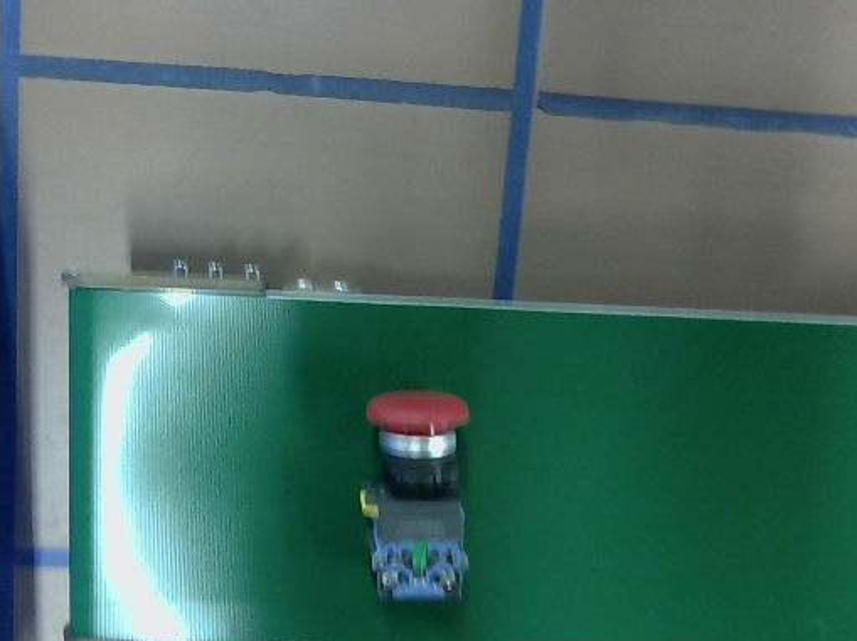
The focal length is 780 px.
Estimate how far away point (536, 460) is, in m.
0.323
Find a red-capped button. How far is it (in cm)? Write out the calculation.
Location: (401, 411)
Opposite edges: (367, 413), (468, 413)
Size in the image = 468 − 367 = 101 px
True size ≈ 4.0 cm
Distance = focal length × true size ÷ size in the image = 780 × 4.0 ÷ 101 = 30.9 cm
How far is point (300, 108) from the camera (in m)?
0.365
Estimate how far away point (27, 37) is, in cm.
35.7
